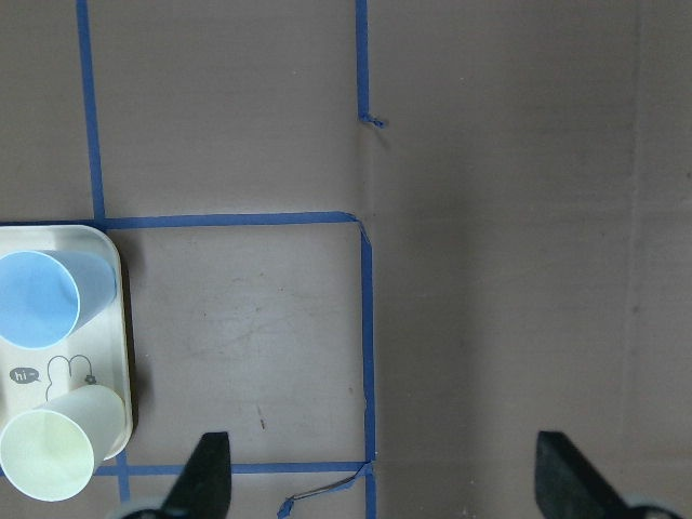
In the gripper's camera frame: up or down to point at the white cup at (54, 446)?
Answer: For the jaws to point directly at the white cup at (54, 446), the camera frame direction is down.
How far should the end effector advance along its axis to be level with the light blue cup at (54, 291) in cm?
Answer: Along the gripper's pointing direction, the light blue cup at (54, 291) lies ahead of the fingertips by 29.2 cm.
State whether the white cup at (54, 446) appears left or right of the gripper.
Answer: The side of the gripper that the white cup at (54, 446) is on is the left.
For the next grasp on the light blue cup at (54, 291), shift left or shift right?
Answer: The side of the gripper that the light blue cup at (54, 291) is on is the left.
